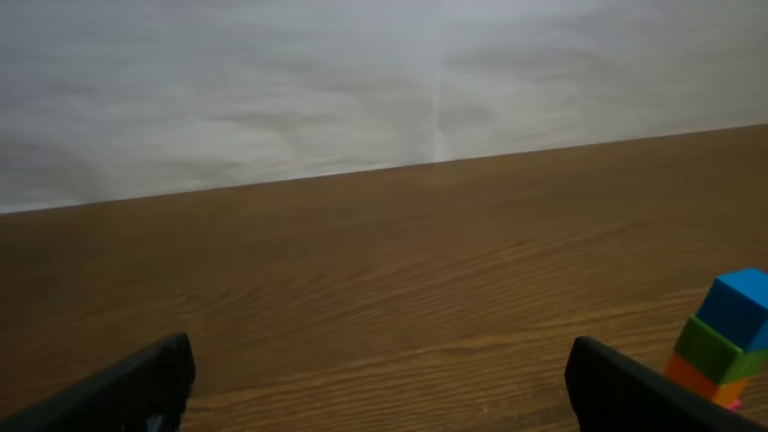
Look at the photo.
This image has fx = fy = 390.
### What's the end-effector-frame vertical offset between the gripper's line and the green cube seen at (721, 360)? Measure in m. Round it.
Just 0.09 m down.

### How far am I from the orange cube seen at (681, 371), measured at the fingertips? Measure in m. Round it.
About 0.23 m from the orange cube seen at (681, 371).

### how far to the small blue cube seen at (735, 306) from the fingertips
Measure in m. Round it.
Distance is 0.22 m.

